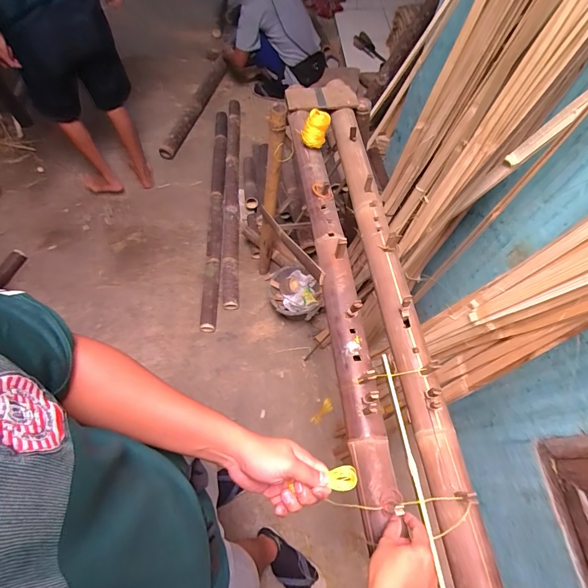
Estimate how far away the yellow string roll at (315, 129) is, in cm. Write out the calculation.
Edge pixels: (321, 110), (309, 148)
Actual span ≈ 10.3 cm
Span in pixels = √((321 - 309)² + (148 - 110)²) = 40 px
Focal length ≈ 350 px
Distance from the camera = focal length × actual span / span in pixels = 350 × 10.3 / 40 = 90.1 cm
